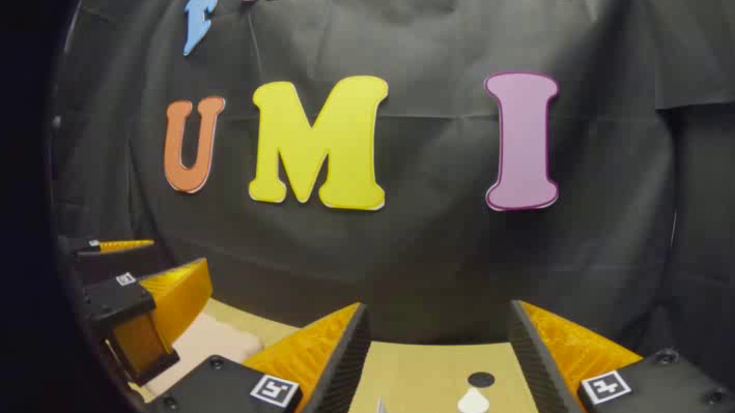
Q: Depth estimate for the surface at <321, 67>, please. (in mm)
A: 759 mm.
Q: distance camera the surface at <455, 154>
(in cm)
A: 69.1 cm.
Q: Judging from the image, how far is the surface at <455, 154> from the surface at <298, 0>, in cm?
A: 64.4 cm.
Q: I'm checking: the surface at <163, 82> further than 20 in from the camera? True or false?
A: True.
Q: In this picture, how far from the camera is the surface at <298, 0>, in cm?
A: 75.8 cm.
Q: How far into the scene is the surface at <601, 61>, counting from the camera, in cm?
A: 58.5 cm.
